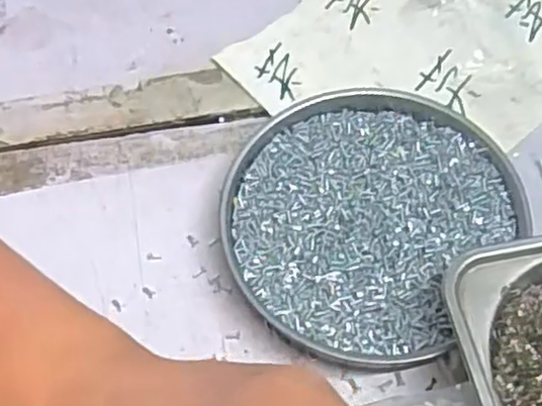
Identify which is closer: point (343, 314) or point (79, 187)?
point (343, 314)

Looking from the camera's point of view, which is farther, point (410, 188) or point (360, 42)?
point (360, 42)

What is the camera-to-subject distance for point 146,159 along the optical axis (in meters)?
0.36

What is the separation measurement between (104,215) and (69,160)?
0.04m

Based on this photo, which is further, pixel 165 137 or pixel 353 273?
pixel 165 137

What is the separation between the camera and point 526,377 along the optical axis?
0.858 ft

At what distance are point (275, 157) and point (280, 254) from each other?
0.160 feet

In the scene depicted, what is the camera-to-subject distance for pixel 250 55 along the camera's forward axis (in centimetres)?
38.2

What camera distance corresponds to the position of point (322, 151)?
347 mm

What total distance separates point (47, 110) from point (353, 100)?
6.35 inches

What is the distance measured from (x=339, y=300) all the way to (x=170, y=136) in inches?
5.05

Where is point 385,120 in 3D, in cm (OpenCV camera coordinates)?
(5.8, -4.2, 35.2)

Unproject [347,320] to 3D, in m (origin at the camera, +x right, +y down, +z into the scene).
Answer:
(0.034, 0.052, 0.307)

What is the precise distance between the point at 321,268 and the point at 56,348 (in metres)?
0.14

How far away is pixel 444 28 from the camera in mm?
390

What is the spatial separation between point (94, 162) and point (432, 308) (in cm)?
18.5

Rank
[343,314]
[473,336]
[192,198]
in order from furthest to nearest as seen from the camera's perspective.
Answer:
1. [192,198]
2. [343,314]
3. [473,336]

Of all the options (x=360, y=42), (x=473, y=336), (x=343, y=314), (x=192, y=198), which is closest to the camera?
(x=473, y=336)

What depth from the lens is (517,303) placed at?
0.27 m

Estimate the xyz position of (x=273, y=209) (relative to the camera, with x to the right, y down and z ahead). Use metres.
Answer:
(0.001, 0.003, 0.330)

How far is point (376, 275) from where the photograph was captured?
31.8 cm

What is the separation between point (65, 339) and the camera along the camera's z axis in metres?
0.22

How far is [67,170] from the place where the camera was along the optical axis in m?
0.36
